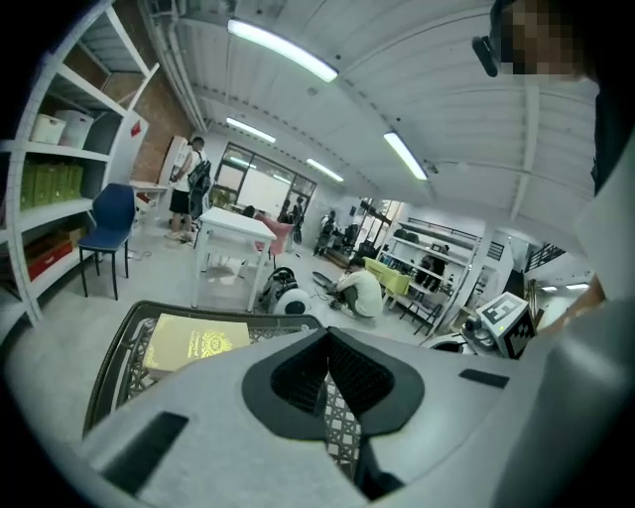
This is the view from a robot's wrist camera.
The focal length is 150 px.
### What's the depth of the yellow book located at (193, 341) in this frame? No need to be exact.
Around 0.24 metres.

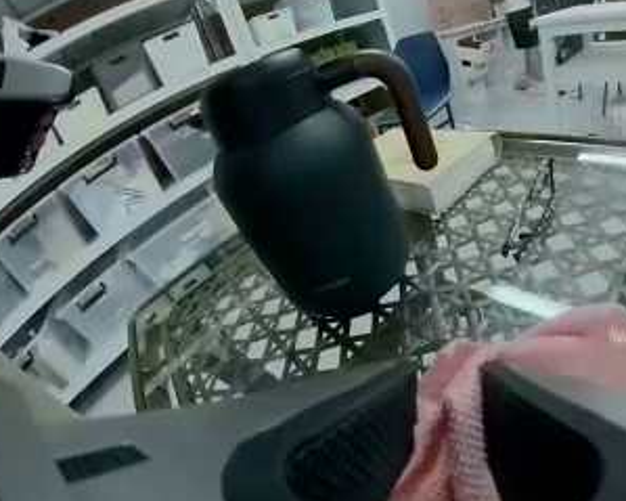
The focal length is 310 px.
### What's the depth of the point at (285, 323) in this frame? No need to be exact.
Around 0.35 metres.

